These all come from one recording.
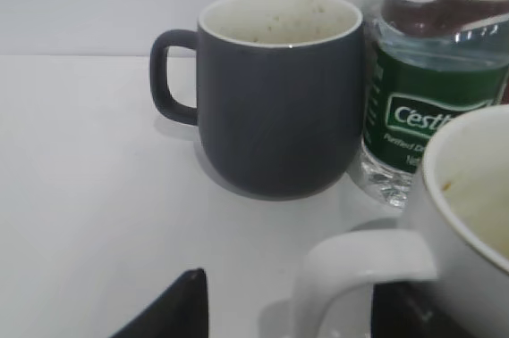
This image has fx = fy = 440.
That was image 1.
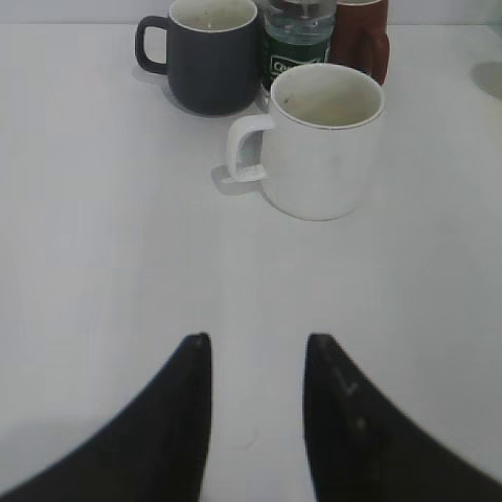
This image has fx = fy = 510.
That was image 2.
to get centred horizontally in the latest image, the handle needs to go right.
